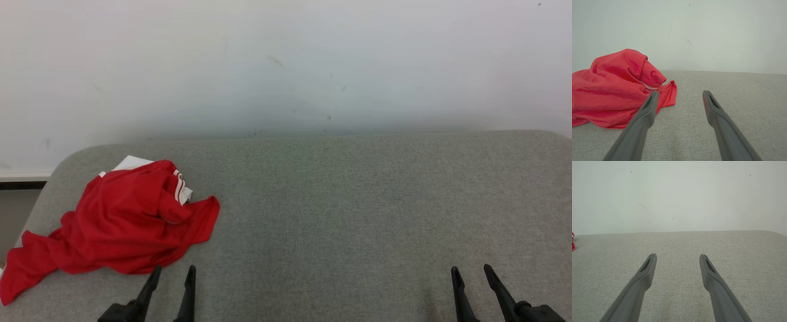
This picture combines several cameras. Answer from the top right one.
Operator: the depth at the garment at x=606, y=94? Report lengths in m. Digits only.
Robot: 0.160
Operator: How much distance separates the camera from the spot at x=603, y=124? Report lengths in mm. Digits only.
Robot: 165
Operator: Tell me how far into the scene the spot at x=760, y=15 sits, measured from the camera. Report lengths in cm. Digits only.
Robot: 55.0
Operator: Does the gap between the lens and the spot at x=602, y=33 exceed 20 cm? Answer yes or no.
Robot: Yes.
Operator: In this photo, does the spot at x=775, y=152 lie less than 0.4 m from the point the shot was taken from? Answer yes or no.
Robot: Yes.
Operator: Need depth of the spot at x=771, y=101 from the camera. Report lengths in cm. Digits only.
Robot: 27.4
